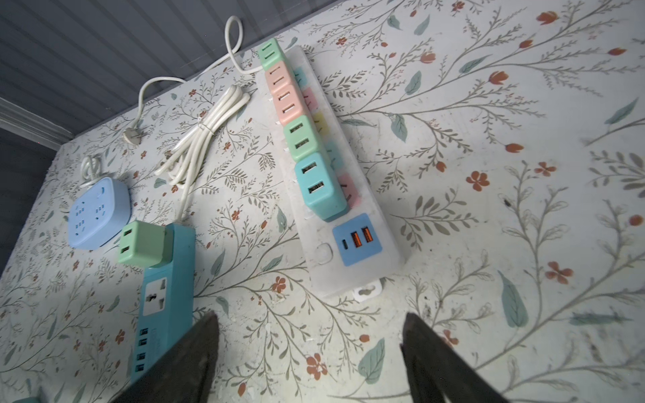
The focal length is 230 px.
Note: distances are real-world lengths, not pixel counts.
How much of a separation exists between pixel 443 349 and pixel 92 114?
0.856 metres

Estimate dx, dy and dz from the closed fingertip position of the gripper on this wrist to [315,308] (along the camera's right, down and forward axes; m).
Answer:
(0.005, 0.050, 0.121)

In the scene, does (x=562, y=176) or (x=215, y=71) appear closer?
(x=562, y=176)

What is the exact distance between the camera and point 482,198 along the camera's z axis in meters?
0.192

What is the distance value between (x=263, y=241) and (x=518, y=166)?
25.2cm

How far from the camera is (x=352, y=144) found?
0.262 m

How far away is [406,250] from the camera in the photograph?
0.202m

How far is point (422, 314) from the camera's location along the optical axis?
0.594 ft

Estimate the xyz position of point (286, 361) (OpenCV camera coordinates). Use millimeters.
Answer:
(-22, 143, 209)

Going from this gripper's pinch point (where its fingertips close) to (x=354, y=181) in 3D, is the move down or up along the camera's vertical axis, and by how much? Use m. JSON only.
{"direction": "up", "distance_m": 0.064}

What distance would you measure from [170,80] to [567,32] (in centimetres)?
63.8

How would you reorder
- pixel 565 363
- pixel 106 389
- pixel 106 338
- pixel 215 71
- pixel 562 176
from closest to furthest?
pixel 565 363, pixel 562 176, pixel 106 389, pixel 106 338, pixel 215 71

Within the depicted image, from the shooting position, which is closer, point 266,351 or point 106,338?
point 266,351

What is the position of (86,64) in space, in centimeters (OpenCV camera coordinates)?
(-47.6, -26.2, 48.0)

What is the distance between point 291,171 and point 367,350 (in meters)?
0.169

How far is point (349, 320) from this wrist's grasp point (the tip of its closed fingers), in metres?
0.124

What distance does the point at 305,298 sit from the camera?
222mm

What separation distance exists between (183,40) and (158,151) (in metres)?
0.213

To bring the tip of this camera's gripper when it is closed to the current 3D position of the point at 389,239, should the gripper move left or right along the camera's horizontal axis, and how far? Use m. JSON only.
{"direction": "right", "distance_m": 0.065}

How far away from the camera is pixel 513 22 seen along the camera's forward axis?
0.234 m

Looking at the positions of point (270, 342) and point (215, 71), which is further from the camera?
point (215, 71)

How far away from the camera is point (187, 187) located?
33.0 cm

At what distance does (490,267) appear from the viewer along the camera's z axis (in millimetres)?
174

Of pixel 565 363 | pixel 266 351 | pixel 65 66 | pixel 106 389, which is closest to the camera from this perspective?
pixel 565 363

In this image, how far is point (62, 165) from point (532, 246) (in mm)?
903

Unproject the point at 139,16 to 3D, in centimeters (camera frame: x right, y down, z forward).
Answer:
(-30.7, -30.3, 40.7)

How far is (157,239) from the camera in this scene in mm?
258
